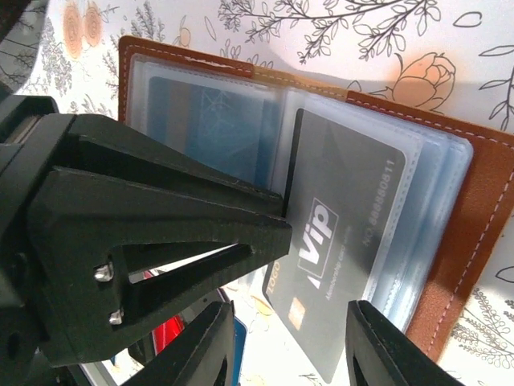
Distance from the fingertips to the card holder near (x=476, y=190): 62 mm.
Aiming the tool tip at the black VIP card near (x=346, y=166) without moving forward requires 16 mm to the right and 32 mm up.
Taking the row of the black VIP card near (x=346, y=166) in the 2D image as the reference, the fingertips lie below it.
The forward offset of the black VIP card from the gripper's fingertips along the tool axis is 34 mm.
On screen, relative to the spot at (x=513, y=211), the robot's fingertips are lower.
